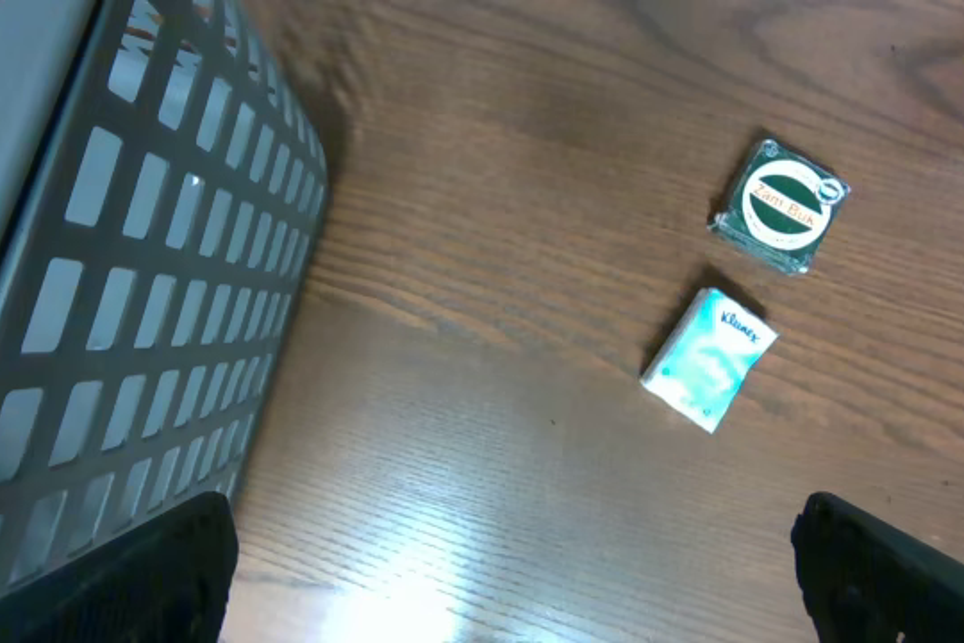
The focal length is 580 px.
Between the green-and-white round label and the teal tissue pack, the end effector is closest to the teal tissue pack.
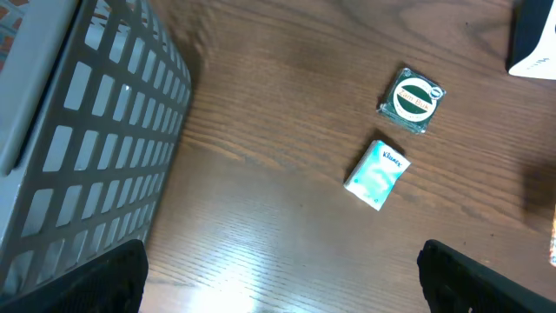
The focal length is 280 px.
Between the teal tissue pack and the green-and-white round label, the end effector is closest to the teal tissue pack.
